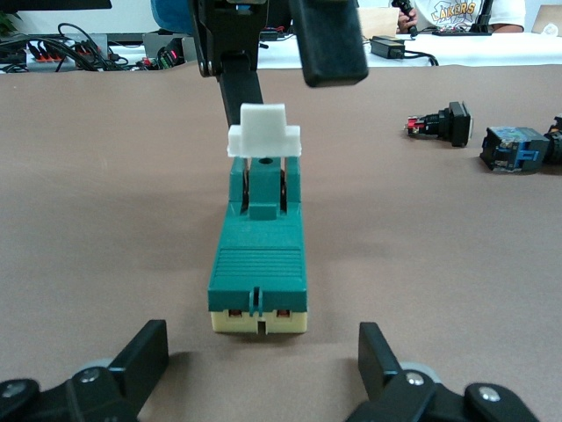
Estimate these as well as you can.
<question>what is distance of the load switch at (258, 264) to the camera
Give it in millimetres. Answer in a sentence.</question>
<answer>The distance from the camera to the load switch at (258, 264) is 157 mm.</answer>
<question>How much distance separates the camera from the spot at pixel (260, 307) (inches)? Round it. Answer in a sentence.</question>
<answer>The z-distance from the camera to the spot at pixel (260, 307) is 6 in.</answer>
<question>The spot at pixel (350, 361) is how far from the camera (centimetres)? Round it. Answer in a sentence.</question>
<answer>From where the picture was taken, the spot at pixel (350, 361) is about 15 cm away.</answer>
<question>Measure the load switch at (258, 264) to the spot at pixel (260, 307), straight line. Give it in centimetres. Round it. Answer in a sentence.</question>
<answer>In the real scene, the load switch at (258, 264) and the spot at pixel (260, 307) are separated by 2 cm, point to point.</answer>
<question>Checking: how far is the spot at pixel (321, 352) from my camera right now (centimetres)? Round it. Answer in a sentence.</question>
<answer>Along the camera's viewing axis, the spot at pixel (321, 352) is 15 cm out.</answer>
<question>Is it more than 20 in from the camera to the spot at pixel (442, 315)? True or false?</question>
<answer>false</answer>
